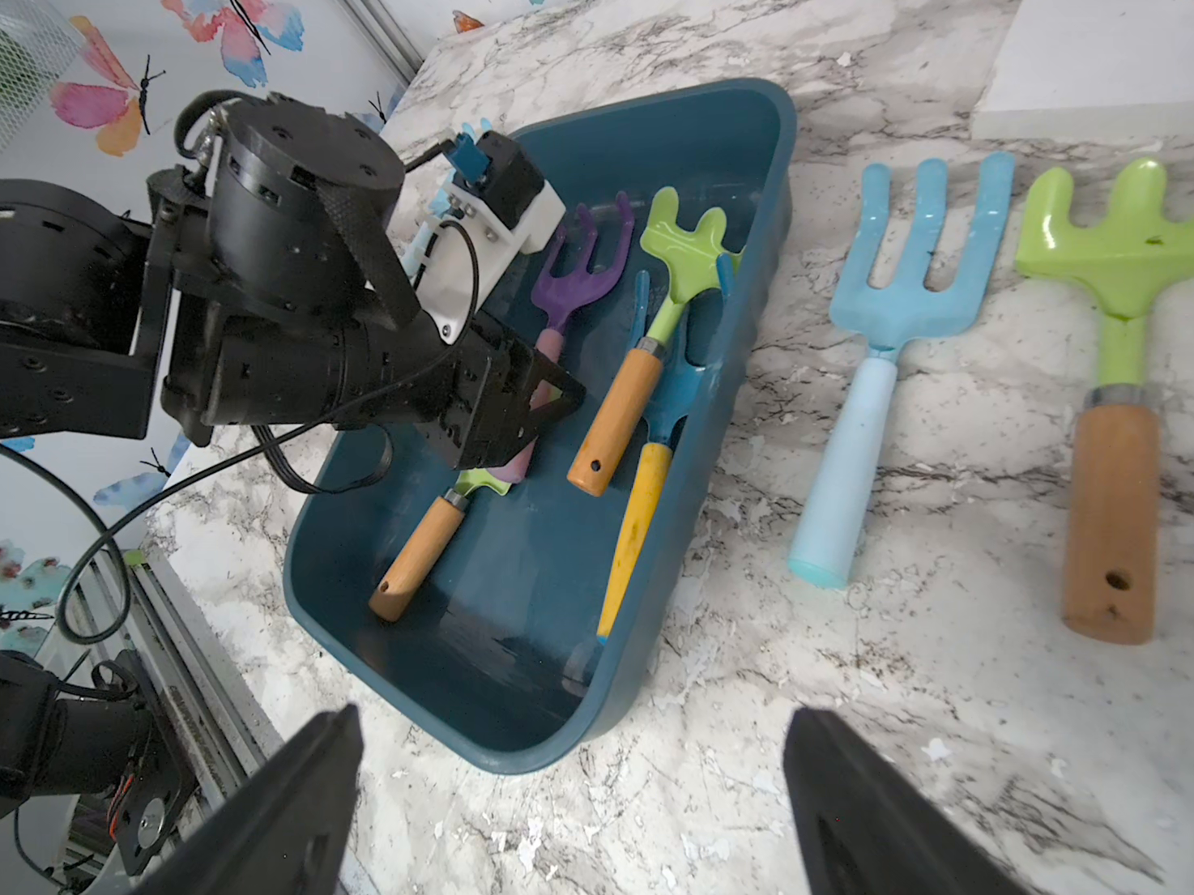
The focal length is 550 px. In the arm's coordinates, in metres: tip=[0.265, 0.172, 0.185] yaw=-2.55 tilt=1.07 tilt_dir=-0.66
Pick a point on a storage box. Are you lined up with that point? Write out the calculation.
Storage box: at (491, 653)
Where the gripper would land if lowered straight down: (769, 767)
Error right in the picture ~ -0.144 m
Error up in the picture ~ 0.053 m
Picture right, in the arm's axes = (cos(yaw), sin(yaw)) = (cos(-2.55), sin(-2.55)) = (-0.830, -0.558)
Picture up, in the arm's axes = (-sin(yaw), cos(yaw)) = (0.558, -0.830)
Move = error right * picture right + error up * picture up = -0.144 * (-0.830, -0.558) + 0.053 * (0.558, -0.830) = (0.149, 0.036) m
Target = tip + move = (0.265, 0.172) + (0.149, 0.036) = (0.414, 0.208) m
Distance to move = sqrt(0.149**2 + 0.036**2) = 0.153 m
Lined up (within 0.02 m)? 0.153 >= 0.02, so no
